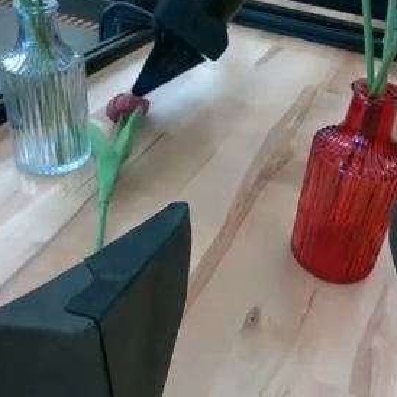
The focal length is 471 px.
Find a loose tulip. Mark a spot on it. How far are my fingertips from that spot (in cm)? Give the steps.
Where the fingertips would meet: at (293, 222), depth ≈ 11.0 cm
Loose tulip: at (126, 106), depth ≈ 43.6 cm
Ahead = object depth − fingertip depth = 43.6 − 11.0 = 32.6 cm
Right of the fingertips ≈ -12.5 cm
Down from the fingertips ≈ -5.1 cm
Total distance = √(ahead² + right² + down²) = √(32.6² + (-12.5)² + (-5.1)²) = 35.3 cm
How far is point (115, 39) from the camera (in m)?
0.566
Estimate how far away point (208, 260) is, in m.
0.309
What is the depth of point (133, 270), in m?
0.071
